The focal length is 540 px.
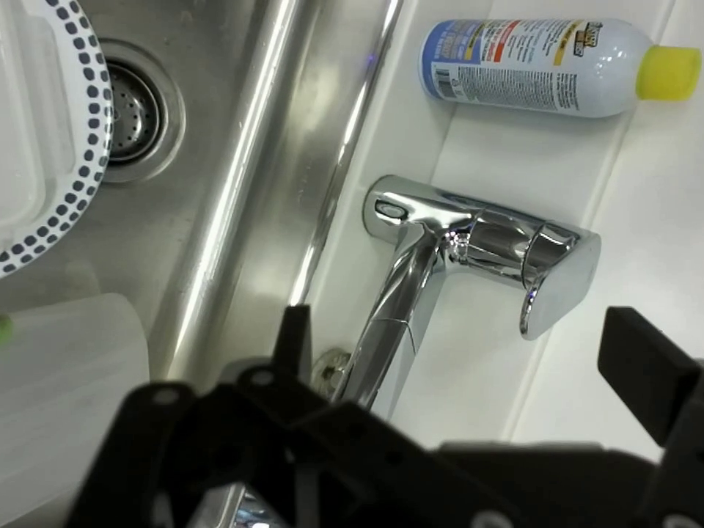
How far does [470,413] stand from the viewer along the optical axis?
459 millimetres

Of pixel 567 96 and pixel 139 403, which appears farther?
pixel 567 96

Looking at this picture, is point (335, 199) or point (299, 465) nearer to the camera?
point (299, 465)

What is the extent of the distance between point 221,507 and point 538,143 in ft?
1.391

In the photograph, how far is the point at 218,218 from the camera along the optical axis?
1.649 ft

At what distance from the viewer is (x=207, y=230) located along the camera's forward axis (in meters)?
0.505

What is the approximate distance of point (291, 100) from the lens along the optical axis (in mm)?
491

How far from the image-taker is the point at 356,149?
1.473 feet

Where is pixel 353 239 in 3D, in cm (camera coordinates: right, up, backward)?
(0.1, 2.1, -46.5)

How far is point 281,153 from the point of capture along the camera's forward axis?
493mm

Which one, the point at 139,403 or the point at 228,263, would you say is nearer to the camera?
the point at 139,403

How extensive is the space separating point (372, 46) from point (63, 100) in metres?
0.249

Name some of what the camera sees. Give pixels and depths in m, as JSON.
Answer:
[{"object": "flat faucet handle", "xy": [562, 287], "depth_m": 0.327}, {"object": "spray can", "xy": [541, 66], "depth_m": 0.379}, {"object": "chrome faucet", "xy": [496, 239], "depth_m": 0.383}, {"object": "patterned plate", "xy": [78, 184], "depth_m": 0.421}]

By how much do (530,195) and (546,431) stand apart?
0.191 metres

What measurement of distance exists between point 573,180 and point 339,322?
228 millimetres

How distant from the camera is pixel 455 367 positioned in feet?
1.553

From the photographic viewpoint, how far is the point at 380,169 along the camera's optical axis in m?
0.462

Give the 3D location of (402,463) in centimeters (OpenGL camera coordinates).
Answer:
(0.8, -3.1, -8.3)
